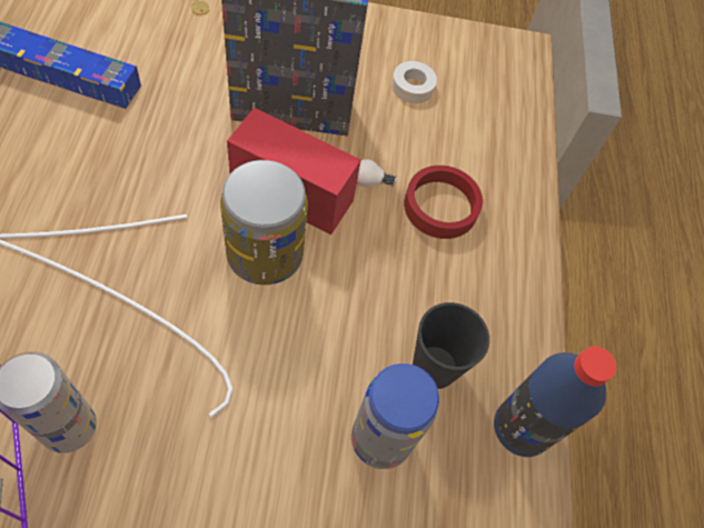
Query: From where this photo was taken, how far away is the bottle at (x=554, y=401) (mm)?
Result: Its depth is about 570 mm.
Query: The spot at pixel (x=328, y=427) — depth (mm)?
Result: About 679 mm.
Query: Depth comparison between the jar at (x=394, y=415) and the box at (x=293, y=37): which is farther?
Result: The farther one is the box.
